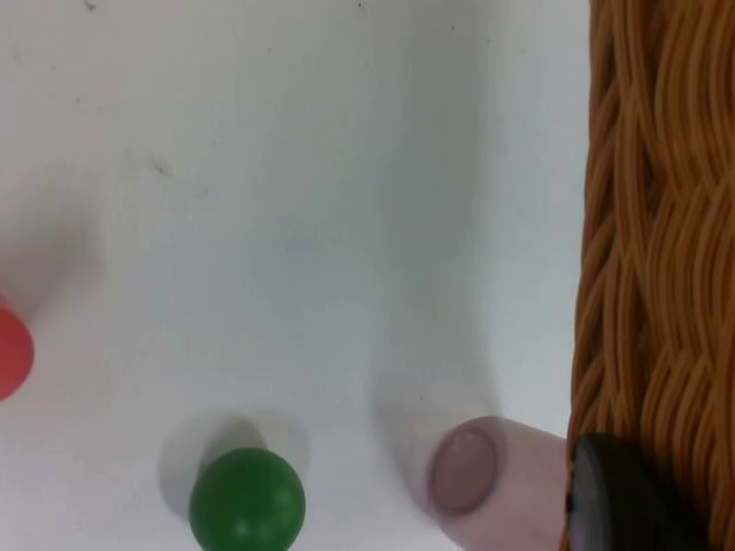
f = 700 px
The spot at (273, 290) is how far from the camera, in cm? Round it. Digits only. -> 30
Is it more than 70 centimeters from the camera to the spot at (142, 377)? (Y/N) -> N.
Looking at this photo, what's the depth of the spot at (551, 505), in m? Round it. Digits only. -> 0.30
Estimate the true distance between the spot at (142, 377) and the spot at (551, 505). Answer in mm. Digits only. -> 176
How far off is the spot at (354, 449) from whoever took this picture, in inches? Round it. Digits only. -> 13
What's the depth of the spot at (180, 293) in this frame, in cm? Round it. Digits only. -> 28
